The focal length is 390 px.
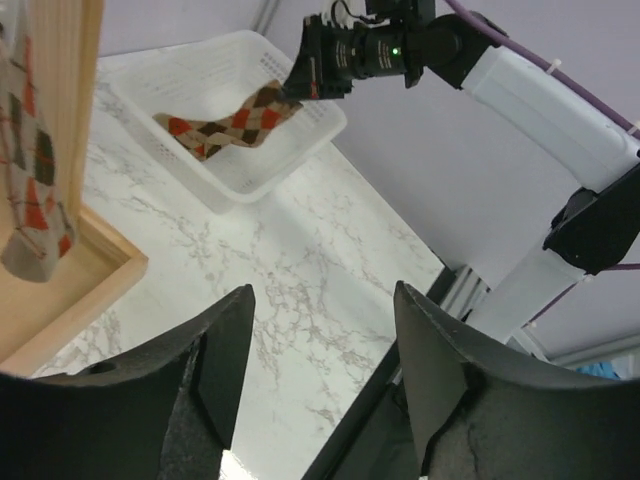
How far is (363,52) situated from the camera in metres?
0.453

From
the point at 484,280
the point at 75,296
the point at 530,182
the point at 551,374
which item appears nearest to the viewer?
the point at 551,374

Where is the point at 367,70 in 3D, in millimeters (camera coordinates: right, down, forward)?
(50, -203, 464)

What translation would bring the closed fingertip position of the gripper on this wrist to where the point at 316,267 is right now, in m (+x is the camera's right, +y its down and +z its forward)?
(-0.015, 0.027, 0.527)

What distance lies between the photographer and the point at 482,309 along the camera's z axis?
538 mm

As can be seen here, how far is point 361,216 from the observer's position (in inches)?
31.44

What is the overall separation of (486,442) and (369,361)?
1.971 ft

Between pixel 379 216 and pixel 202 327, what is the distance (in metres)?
0.745

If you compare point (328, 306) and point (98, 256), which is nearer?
point (98, 256)

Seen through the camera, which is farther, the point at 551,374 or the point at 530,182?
the point at 530,182

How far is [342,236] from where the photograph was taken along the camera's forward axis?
0.744 metres

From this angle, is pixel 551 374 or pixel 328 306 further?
pixel 328 306

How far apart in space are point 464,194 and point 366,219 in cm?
21.8

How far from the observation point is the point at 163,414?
0.222ft

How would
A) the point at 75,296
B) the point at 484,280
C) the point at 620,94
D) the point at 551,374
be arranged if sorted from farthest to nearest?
the point at 484,280
the point at 620,94
the point at 75,296
the point at 551,374

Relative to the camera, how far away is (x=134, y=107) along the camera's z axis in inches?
20.49

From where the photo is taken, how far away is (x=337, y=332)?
2.080ft

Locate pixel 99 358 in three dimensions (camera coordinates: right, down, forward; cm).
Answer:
(-26.3, 13.7, 45.1)

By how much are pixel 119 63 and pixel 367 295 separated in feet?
1.964

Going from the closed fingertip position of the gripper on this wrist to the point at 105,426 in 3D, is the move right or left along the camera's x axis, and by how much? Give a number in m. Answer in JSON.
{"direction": "left", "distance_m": 0.028}

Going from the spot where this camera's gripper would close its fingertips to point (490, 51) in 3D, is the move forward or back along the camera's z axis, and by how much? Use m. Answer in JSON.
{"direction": "forward", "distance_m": 0.229}

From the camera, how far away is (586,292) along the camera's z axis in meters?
0.779

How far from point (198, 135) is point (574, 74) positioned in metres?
0.620

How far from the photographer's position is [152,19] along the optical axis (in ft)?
2.235

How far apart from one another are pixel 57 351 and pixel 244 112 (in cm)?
39.8

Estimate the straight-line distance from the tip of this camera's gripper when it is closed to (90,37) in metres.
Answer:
0.260

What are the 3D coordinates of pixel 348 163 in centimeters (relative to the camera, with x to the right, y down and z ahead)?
(4.9, -17.0, 85.9)
